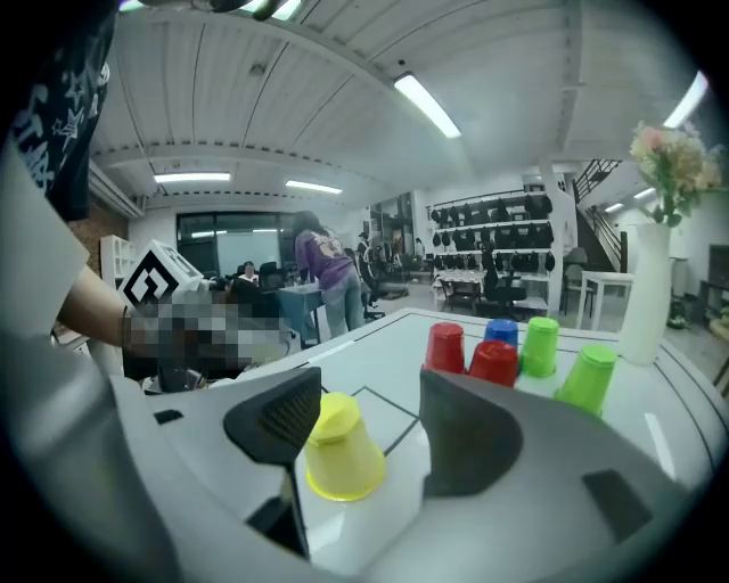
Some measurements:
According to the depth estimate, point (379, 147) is 8.2 feet from the camera.
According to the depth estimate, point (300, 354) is 1.1 feet from the camera.
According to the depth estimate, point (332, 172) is 10.0 feet from the camera.
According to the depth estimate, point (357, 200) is 17.1 feet from the camera.
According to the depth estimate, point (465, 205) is 8.2 feet from the camera.
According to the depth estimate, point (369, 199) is 16.2 feet from the camera.
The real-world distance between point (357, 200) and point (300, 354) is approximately 18.7 feet.
